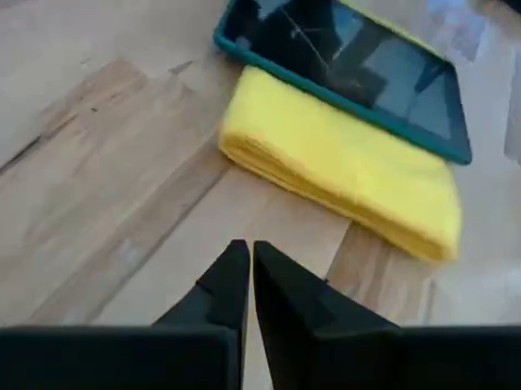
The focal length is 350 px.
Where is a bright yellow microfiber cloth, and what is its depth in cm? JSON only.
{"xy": [322, 153], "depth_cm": 19.0}
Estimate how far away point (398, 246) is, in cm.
19.9
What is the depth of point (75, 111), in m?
0.167
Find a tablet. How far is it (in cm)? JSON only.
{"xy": [332, 50], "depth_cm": 23.5}
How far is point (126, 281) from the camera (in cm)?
14.0
